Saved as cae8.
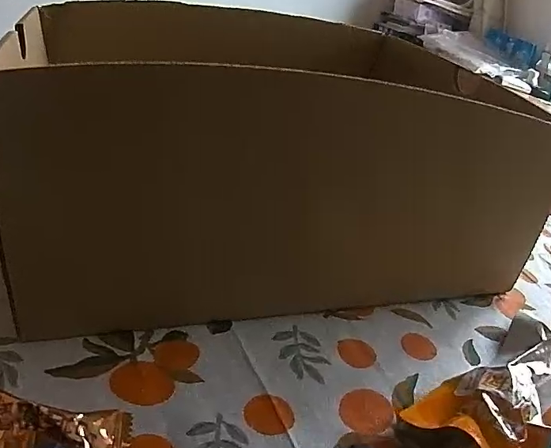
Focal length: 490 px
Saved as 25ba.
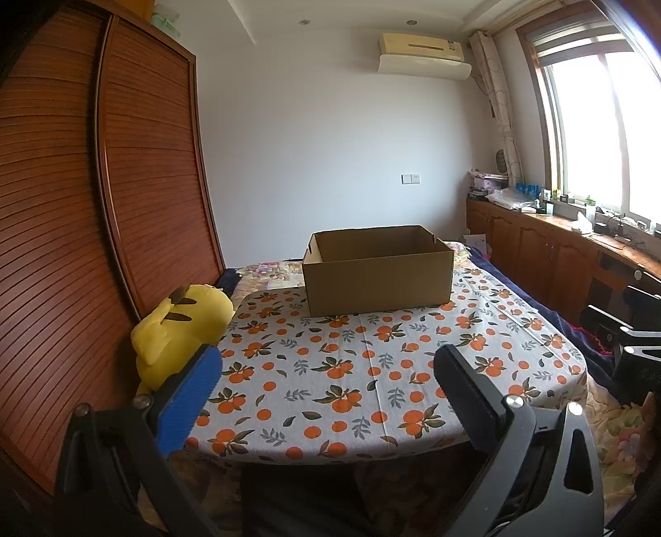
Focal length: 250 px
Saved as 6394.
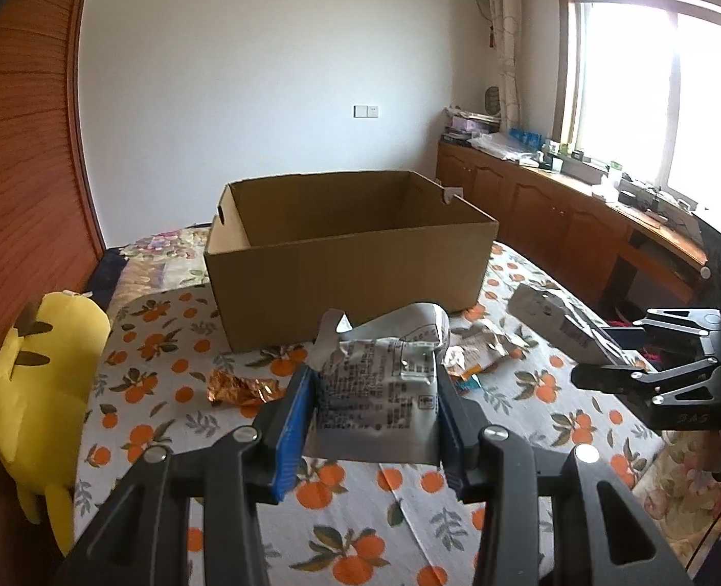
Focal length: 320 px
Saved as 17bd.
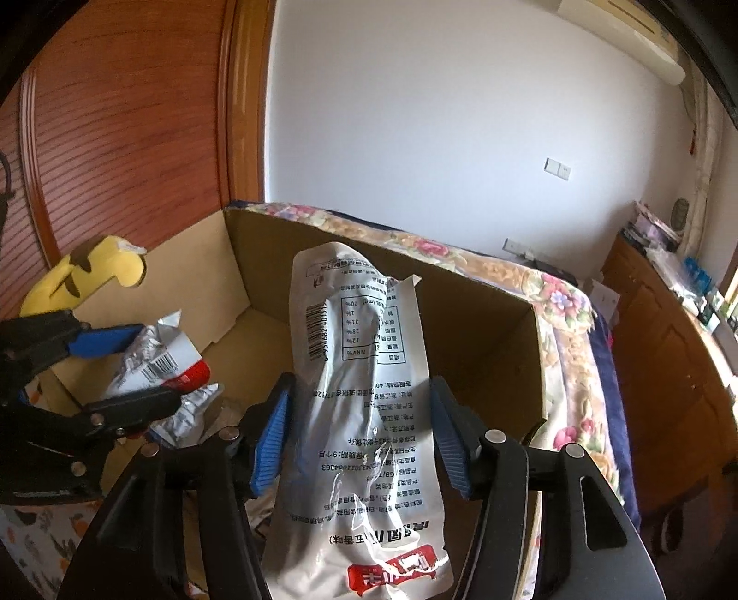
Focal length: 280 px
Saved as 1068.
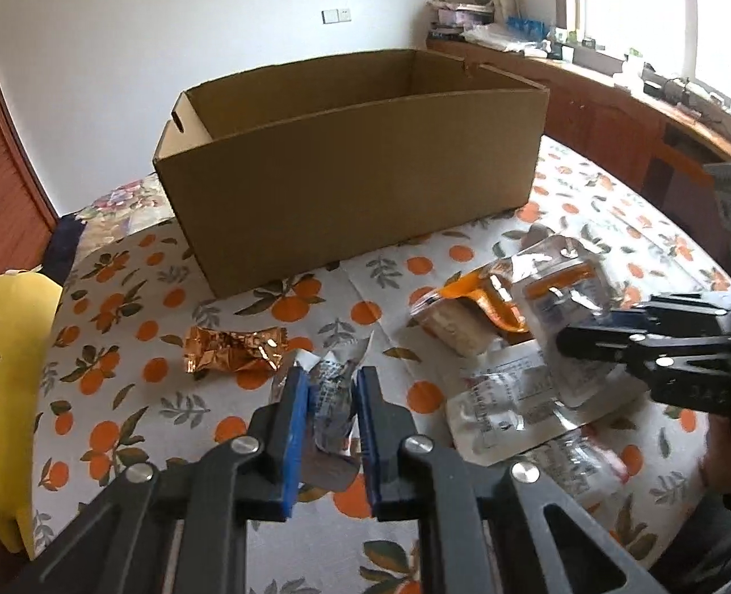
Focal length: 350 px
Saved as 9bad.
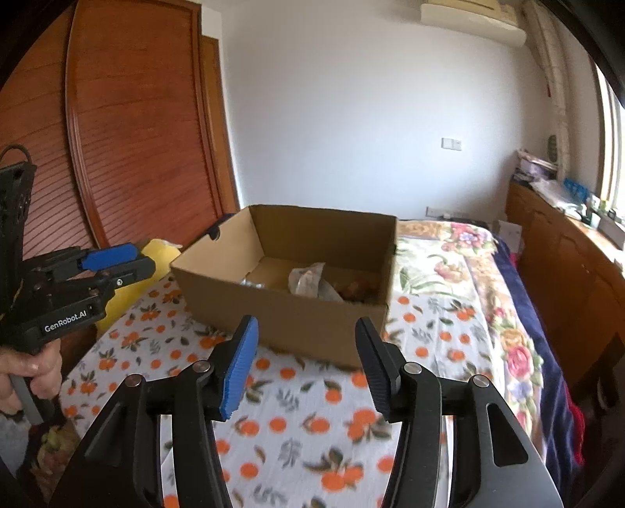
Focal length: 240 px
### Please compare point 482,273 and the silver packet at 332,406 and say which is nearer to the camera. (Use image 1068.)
the silver packet at 332,406

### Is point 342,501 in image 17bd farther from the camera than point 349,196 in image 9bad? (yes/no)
no

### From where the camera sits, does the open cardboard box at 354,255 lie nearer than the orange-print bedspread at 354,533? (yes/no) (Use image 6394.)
no

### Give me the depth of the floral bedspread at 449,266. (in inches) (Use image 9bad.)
34.9 inches

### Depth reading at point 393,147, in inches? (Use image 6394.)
81.7 inches

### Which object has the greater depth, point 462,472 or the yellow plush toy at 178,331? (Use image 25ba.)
the yellow plush toy at 178,331

